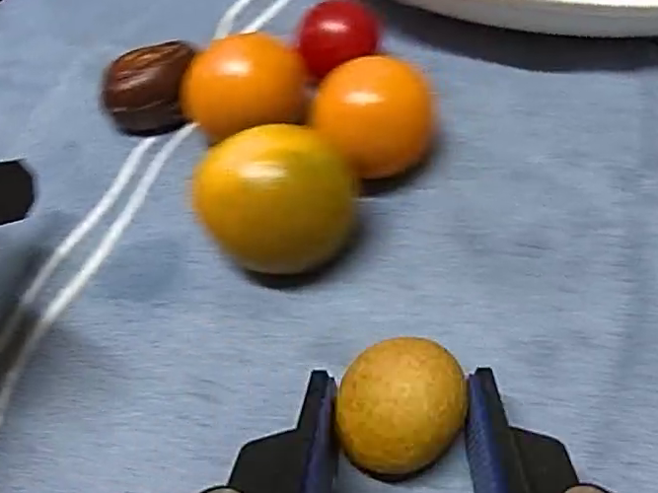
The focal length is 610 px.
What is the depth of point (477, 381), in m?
0.114
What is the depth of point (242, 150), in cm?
14.4
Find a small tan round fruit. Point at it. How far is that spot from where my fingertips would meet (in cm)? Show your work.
Where the fingertips would meet: at (410, 402), depth ≈ 12.9 cm
Small tan round fruit: at (401, 405), depth ≈ 10.5 cm
Forward = object depth - fingertip depth = 10.5 - 12.9 = -2.4 cm
Right of the fingertips ≈ -0.2 cm
Down from the fingertips ≈ -0.6 cm
Total distance = sqrt(forward^2 + right^2 + down^2) = sqrt((-2.4)^2 + (-0.2)^2 + (-0.6)^2) = 2.5 cm
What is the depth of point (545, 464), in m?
0.086
